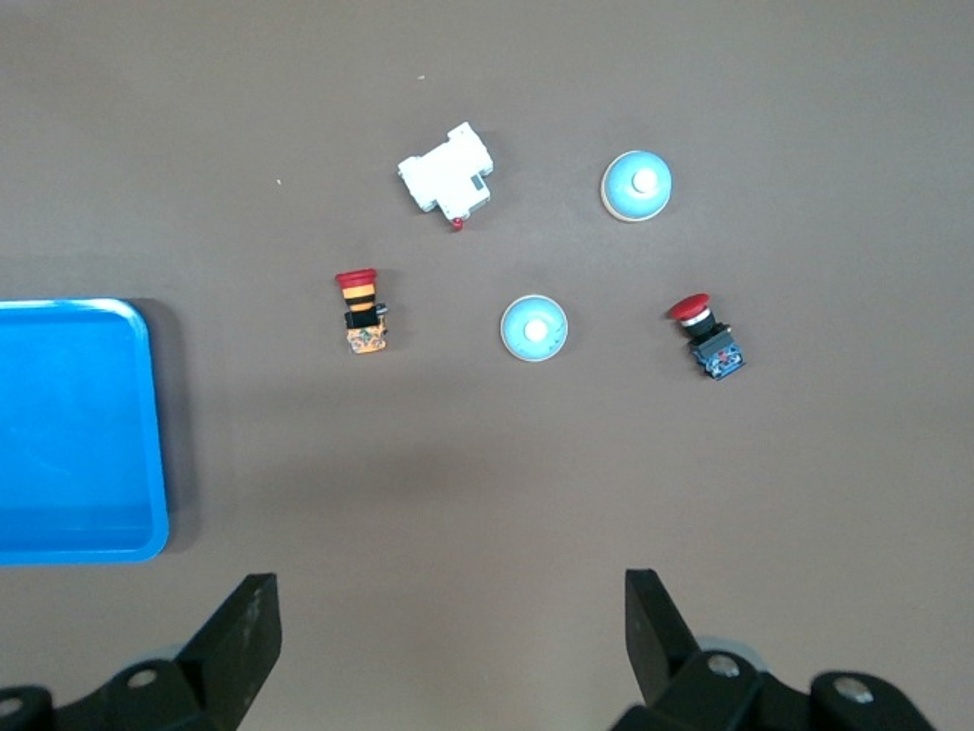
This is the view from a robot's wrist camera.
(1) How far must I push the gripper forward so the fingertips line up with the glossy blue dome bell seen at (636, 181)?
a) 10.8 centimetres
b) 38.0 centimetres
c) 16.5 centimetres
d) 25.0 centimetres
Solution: b) 38.0 centimetres
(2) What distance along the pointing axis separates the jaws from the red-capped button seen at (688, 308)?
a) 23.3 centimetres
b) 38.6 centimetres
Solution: b) 38.6 centimetres
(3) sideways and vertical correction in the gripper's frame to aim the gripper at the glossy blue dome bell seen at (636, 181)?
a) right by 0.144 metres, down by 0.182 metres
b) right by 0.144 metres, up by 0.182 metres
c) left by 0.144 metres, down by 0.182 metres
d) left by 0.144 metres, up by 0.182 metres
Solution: b) right by 0.144 metres, up by 0.182 metres
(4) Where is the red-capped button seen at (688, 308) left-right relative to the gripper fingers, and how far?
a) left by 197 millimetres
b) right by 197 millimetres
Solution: b) right by 197 millimetres
